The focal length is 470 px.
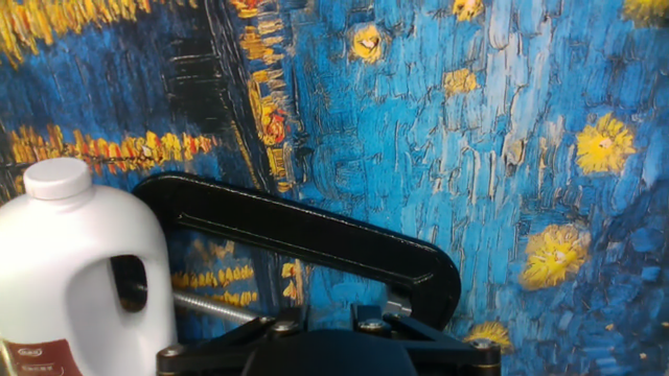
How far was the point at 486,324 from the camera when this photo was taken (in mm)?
439

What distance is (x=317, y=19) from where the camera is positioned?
0.33 meters

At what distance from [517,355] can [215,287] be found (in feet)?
0.96

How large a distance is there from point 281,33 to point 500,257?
10.12 inches

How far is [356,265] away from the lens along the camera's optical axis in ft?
1.31

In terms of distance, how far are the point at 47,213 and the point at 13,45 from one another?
13.4 cm

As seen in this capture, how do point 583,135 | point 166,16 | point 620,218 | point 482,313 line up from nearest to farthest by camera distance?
point 166,16
point 583,135
point 620,218
point 482,313

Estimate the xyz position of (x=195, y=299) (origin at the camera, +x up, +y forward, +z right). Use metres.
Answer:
(-0.103, 0.423, -0.127)

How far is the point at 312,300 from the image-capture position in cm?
43.6

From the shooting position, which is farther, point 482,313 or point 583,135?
point 482,313

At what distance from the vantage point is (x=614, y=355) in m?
0.45

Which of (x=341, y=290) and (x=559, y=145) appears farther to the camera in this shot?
(x=341, y=290)

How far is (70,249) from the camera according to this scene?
30.6 centimetres

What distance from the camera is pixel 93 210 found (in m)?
0.32

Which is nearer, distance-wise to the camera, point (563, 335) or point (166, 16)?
point (166, 16)

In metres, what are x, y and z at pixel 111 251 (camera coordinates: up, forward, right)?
(-0.046, 0.320, -0.153)

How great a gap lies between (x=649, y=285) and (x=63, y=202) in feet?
1.54

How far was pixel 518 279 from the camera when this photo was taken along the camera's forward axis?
0.41 metres

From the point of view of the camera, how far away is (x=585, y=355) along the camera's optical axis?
45.2cm

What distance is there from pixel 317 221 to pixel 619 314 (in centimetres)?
28.8

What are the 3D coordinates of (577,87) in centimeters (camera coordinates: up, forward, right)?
(6.9, 34.0, 17.2)

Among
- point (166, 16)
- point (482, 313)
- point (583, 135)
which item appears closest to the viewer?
point (166, 16)

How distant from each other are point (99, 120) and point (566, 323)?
436 mm
